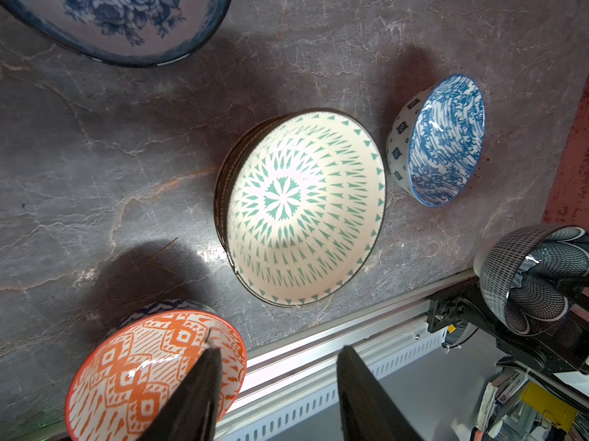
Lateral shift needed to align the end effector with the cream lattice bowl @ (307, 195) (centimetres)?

2.4cm right.

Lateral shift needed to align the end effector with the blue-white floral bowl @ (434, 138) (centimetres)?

18.5cm right.

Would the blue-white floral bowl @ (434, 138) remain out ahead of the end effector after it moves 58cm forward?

No.

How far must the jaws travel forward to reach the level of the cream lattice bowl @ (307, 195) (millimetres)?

~127mm.

